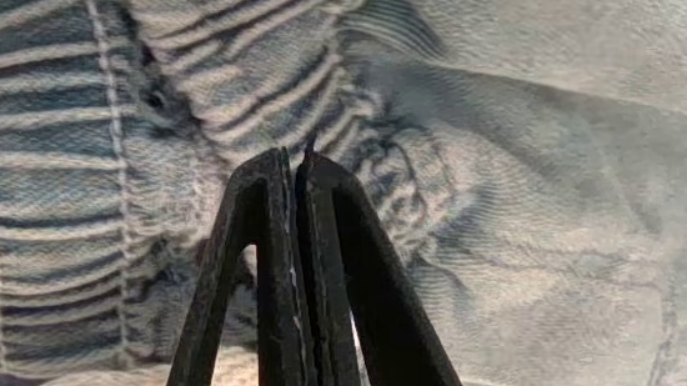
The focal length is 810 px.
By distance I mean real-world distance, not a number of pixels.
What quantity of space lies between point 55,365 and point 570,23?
10.7 centimetres

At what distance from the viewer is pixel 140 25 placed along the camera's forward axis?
0.123m

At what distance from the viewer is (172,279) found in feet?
0.456

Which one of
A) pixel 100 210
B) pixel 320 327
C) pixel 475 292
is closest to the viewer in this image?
pixel 320 327

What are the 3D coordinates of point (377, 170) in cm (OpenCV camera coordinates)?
(0.6, -0.4, 15.4)

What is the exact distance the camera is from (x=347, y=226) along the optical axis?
110mm

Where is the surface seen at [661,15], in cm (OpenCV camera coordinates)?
(5.0, -2.8, 13.9)

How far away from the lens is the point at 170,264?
0.451ft

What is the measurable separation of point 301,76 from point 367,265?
0.041 m

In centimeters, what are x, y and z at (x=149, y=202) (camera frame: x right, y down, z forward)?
(-3.2, 0.2, 13.0)

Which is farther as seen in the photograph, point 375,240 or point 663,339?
point 663,339

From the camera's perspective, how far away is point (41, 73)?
4.88 inches

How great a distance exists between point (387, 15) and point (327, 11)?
14mm

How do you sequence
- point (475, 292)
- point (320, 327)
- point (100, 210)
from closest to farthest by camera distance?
1. point (320, 327)
2. point (100, 210)
3. point (475, 292)

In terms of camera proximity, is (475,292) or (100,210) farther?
(475,292)

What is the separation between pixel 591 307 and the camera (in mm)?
210

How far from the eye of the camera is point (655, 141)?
0.189 meters

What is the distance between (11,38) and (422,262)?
95 millimetres

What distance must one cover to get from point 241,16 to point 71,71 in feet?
0.093

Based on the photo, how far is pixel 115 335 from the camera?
0.464 feet

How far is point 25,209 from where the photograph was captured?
125 millimetres

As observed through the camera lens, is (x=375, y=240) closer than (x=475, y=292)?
Yes

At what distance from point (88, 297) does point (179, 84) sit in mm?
41
